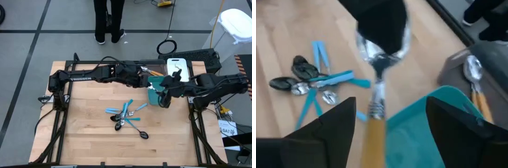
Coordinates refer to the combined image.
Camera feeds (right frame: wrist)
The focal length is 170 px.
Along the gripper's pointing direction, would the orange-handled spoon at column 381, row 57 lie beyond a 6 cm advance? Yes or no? No
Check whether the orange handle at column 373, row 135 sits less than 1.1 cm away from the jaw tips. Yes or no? No
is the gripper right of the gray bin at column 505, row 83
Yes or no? No
